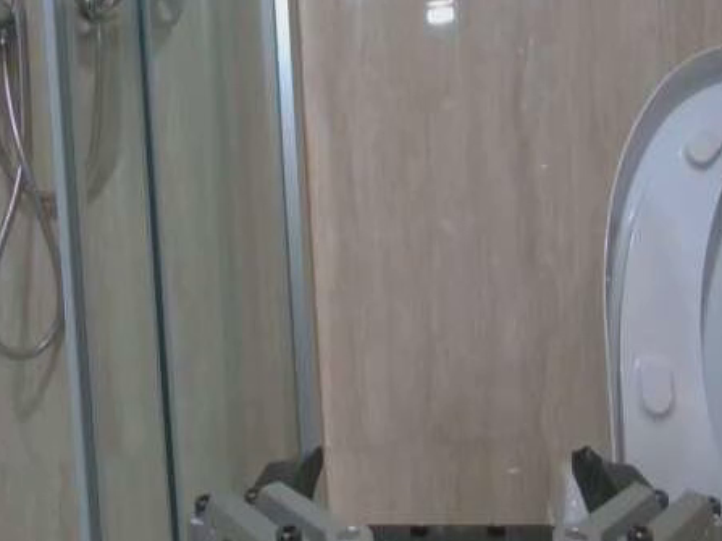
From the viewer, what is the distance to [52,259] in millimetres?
993

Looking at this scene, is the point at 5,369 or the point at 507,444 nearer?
the point at 507,444

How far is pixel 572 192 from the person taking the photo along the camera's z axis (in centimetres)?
82.5

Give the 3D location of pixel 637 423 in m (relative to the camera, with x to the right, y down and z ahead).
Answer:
(0.261, 0.109, 0.465)

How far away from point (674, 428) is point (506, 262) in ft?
1.361

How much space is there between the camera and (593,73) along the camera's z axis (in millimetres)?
828

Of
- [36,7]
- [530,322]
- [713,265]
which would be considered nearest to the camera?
[713,265]

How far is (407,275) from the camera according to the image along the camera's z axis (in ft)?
2.934

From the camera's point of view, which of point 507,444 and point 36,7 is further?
point 36,7

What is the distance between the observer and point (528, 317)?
2.742ft

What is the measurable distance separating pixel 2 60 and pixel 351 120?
59.3 centimetres

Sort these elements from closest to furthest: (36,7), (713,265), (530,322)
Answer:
(713,265)
(530,322)
(36,7)

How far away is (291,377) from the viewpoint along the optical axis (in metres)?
0.857

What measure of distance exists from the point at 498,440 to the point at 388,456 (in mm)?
189

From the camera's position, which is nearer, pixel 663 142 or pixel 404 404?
pixel 663 142

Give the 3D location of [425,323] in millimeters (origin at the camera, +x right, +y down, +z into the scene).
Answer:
(109, 68, 883)

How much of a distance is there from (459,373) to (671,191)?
43.0 centimetres

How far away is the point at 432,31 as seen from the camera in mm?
900

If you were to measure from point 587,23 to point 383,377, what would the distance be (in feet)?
1.825

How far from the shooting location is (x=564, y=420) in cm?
81.4

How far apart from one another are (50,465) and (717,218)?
109.0 centimetres

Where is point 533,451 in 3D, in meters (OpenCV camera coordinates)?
(0.282, 0.223, 0.826)

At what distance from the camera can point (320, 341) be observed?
35.83 inches
